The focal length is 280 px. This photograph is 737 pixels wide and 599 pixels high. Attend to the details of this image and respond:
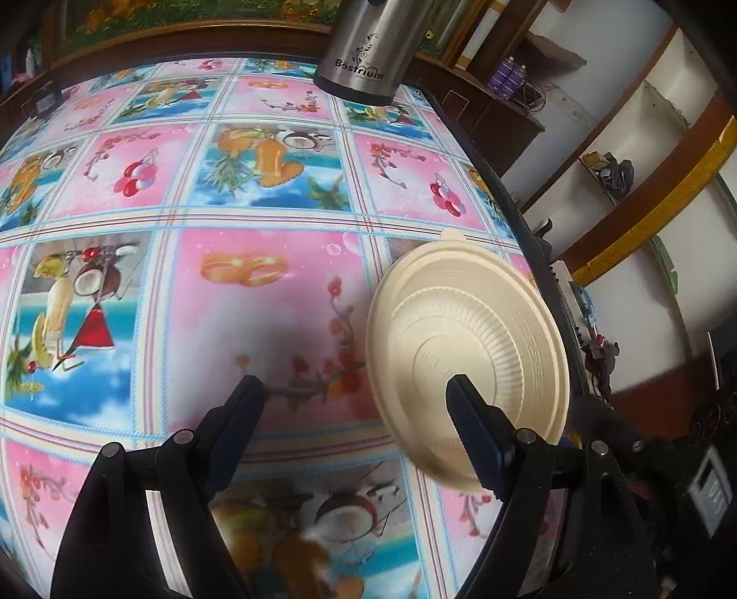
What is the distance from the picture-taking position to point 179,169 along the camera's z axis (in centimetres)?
18.3

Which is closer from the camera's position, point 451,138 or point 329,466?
point 329,466

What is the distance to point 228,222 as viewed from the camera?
0.176 m

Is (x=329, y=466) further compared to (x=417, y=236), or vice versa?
(x=417, y=236)

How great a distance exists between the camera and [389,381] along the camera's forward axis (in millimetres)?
115

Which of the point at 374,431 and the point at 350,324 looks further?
the point at 350,324

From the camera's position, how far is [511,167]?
4.310 feet

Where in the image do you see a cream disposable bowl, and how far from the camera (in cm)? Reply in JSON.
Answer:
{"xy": [470, 346], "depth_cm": 18.9}

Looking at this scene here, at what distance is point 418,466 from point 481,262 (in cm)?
12.8

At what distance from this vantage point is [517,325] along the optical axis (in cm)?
17.6

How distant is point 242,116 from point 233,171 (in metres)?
0.103

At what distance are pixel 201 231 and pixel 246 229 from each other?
0.104 ft

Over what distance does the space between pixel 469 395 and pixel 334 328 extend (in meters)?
0.093

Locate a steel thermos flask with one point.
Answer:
(369, 46)

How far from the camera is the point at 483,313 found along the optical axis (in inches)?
7.27

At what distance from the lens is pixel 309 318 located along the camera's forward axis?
0.541 ft

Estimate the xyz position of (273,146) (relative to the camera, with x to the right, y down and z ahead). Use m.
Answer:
(-0.075, -0.144, 0.227)

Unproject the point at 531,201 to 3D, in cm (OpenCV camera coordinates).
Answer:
(77.4, -44.1, 101.0)

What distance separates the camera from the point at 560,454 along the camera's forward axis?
62 millimetres
